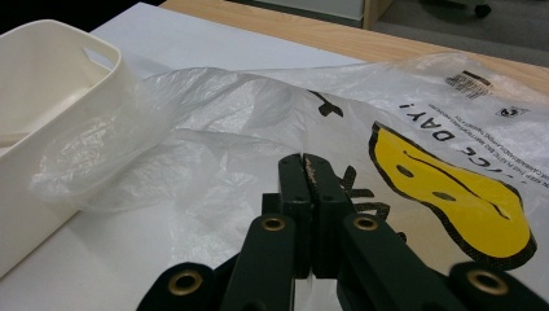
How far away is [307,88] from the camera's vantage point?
0.322m

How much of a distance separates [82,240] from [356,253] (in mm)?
266

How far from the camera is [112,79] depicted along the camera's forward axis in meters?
0.228

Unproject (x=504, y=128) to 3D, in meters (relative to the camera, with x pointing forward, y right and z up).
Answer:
(0.249, 0.205, 0.023)

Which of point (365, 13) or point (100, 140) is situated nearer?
point (100, 140)

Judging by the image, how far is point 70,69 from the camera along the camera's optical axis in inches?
14.03

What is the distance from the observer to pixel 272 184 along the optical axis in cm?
24.6

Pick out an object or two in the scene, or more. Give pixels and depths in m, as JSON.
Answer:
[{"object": "bag", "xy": [214, 130], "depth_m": 0.293}]

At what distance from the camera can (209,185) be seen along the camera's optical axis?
25.5 centimetres

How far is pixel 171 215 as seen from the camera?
9.65 inches

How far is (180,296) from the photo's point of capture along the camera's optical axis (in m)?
0.052

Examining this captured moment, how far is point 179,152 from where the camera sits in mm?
280

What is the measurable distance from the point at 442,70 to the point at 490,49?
1.265m

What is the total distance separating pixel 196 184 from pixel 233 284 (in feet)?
0.708

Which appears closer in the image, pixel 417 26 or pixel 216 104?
pixel 216 104

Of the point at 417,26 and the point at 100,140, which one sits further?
the point at 417,26

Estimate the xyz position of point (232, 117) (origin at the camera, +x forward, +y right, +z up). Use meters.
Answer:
(0.299, -0.044, 0.040)

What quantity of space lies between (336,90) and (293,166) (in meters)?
0.234
